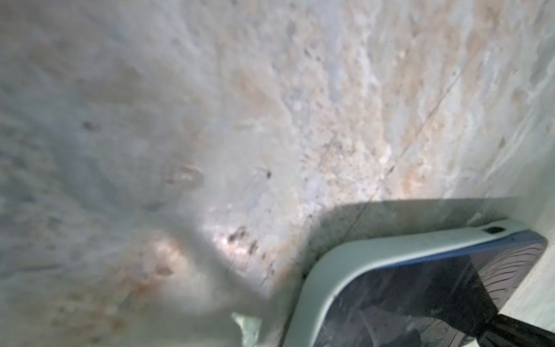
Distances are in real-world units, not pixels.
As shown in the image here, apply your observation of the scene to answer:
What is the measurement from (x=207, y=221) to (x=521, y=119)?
0.430ft

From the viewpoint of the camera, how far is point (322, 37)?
0.07 meters

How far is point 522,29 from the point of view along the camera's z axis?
0.350 ft

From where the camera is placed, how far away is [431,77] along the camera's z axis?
0.09 m

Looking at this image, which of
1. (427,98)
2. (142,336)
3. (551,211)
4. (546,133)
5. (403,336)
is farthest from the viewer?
(551,211)

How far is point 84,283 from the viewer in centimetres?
6.1

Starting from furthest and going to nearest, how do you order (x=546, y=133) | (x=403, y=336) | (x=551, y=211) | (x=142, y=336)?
(x=551, y=211)
(x=546, y=133)
(x=403, y=336)
(x=142, y=336)

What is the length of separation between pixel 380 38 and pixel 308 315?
0.07 metres

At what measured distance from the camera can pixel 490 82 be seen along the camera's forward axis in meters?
0.11

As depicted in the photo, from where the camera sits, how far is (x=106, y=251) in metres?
0.06

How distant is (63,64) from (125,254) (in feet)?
0.10

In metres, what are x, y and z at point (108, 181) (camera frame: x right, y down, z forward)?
(-0.028, 0.002, 0.058)

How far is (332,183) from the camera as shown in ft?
0.28

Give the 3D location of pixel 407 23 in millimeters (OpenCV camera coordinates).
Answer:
(31, -32, 80)

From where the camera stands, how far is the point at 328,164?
83mm

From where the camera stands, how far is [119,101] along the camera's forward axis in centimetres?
5.5

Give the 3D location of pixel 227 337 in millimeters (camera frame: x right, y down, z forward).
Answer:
(-13, 41, 85)

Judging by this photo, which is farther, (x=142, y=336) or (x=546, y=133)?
(x=546, y=133)

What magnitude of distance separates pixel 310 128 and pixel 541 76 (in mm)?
109

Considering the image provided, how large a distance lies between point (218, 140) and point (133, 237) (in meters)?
0.02

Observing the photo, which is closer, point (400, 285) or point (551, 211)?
point (400, 285)

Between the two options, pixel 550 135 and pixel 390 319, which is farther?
pixel 550 135
